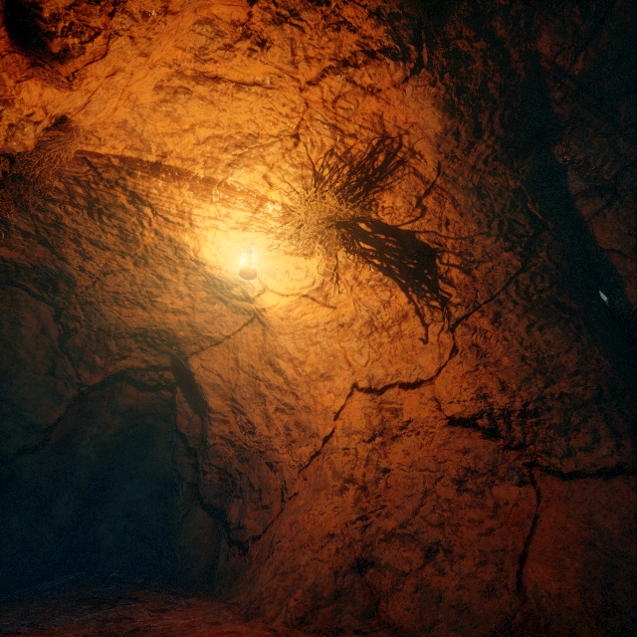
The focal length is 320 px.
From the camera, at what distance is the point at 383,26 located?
2.83 m

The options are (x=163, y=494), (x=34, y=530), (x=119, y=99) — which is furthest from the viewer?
(x=163, y=494)

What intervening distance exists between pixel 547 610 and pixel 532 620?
192mm

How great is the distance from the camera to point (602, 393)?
3.07 m

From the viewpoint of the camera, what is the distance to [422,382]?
13.7 feet

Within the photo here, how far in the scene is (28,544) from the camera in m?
5.30

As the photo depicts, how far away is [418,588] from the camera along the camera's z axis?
9.95 ft

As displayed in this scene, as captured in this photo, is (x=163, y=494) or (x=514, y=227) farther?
(x=163, y=494)

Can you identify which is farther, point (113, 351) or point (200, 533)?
point (113, 351)

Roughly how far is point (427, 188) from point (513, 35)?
1688mm

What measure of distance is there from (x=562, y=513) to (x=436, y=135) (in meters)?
3.95

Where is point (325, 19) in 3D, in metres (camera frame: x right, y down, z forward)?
(0.07, -2.63, 2.80)

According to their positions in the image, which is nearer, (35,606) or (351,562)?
(351,562)

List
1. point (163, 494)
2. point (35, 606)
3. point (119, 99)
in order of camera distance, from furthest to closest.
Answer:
point (163, 494) → point (35, 606) → point (119, 99)

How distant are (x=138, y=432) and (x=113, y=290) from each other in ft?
11.6

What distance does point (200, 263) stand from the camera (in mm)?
5145

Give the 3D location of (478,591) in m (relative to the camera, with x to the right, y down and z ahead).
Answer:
(1.38, 2.36, 2.76)

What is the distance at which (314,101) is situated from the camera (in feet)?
11.9

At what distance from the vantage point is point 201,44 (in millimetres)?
2992

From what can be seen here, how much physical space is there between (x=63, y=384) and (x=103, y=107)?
5038 mm

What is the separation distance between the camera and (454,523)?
3.28m

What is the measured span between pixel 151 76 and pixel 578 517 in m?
5.56

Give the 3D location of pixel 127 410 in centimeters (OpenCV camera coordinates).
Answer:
(-410, 198, 685)
